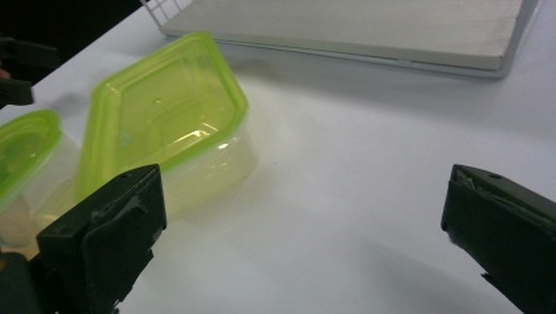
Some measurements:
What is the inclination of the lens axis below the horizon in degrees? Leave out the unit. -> 48
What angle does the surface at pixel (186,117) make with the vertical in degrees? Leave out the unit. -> 81
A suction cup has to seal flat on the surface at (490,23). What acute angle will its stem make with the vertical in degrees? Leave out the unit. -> 1
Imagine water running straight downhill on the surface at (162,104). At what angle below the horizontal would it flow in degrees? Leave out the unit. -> 62
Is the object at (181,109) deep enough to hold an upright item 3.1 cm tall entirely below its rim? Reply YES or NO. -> YES
